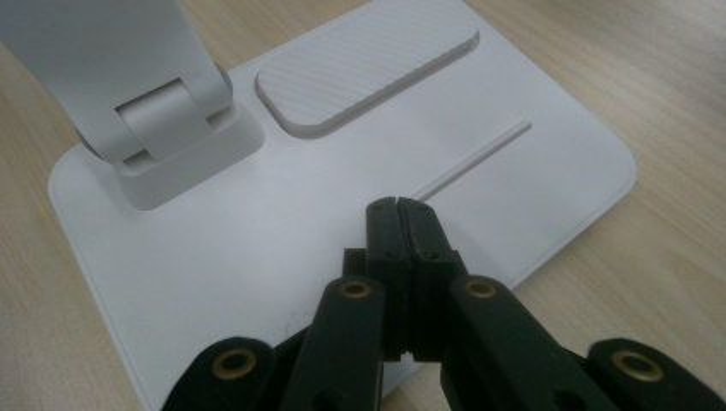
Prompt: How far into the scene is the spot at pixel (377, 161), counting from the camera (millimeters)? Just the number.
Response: 127

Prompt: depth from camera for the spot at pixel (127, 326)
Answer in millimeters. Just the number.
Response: 105

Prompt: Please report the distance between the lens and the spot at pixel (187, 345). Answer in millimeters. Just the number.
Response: 103

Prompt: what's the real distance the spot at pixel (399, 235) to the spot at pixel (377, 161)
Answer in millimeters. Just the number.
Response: 49

